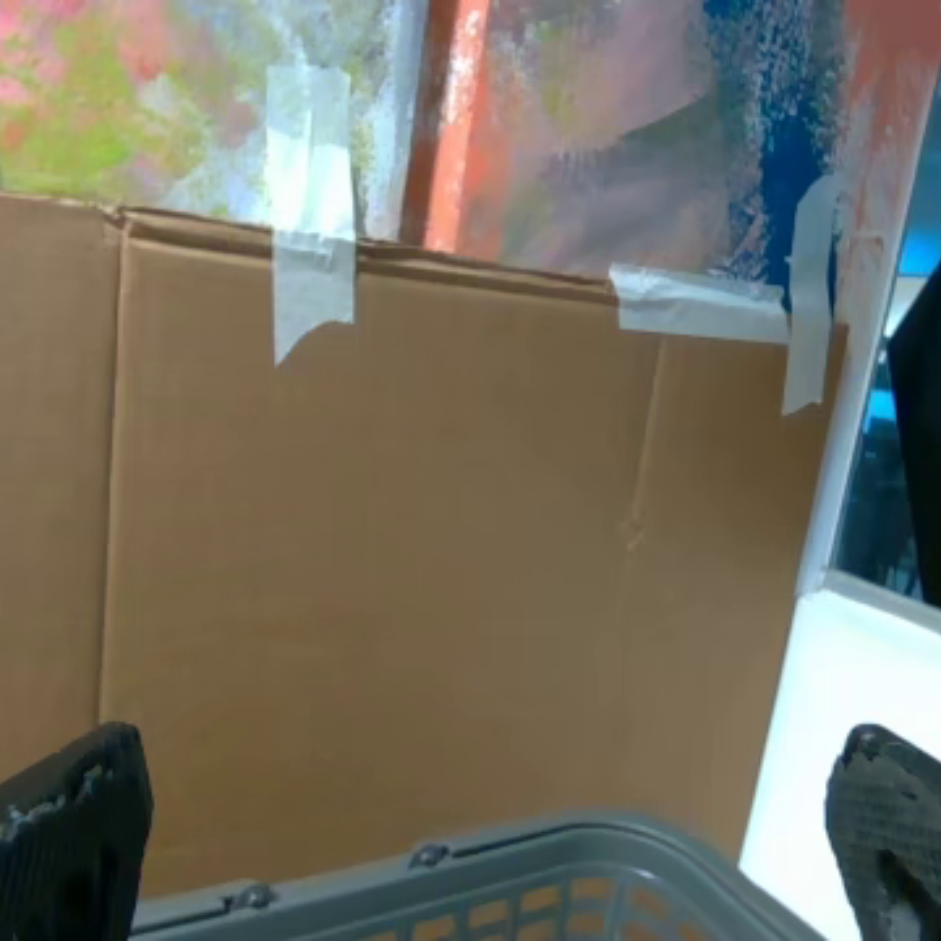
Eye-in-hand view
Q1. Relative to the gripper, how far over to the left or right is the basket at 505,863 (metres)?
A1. Right 0.012 m.

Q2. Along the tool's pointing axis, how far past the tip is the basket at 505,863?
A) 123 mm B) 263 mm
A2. B) 263 mm

